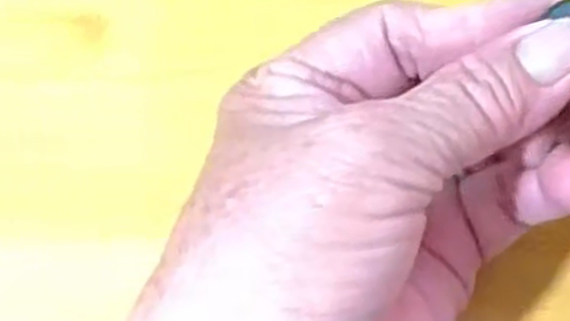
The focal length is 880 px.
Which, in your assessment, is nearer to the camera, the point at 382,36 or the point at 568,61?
the point at 568,61

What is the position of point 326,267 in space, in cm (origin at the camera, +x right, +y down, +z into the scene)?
(0.7, 1.9, 15.7)

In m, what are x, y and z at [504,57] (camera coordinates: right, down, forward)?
(0.045, -0.021, 0.176)

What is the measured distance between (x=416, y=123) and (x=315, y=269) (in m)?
0.034

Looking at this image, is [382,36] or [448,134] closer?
[448,134]

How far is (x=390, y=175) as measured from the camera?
6.30 inches

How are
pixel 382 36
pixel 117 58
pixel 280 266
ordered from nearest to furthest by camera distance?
1. pixel 280 266
2. pixel 382 36
3. pixel 117 58

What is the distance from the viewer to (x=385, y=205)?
16.0 centimetres

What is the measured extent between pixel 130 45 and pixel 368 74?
8.4 cm

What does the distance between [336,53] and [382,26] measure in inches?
0.47

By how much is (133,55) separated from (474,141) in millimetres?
116

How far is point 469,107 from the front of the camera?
0.170m

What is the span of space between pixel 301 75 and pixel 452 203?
46 mm

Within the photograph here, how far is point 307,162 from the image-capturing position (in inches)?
6.40

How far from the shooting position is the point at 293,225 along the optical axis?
0.520 feet

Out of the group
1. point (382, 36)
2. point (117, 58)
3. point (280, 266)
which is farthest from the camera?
point (117, 58)

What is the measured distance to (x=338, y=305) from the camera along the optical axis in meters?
0.157

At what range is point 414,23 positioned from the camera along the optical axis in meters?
0.196

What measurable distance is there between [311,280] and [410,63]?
0.065 metres

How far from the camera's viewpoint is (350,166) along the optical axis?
160 millimetres

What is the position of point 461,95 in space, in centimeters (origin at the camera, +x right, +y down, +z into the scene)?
(3.5, -1.3, 17.1)

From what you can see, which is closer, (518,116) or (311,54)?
(518,116)

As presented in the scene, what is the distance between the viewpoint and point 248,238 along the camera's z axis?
0.529 feet
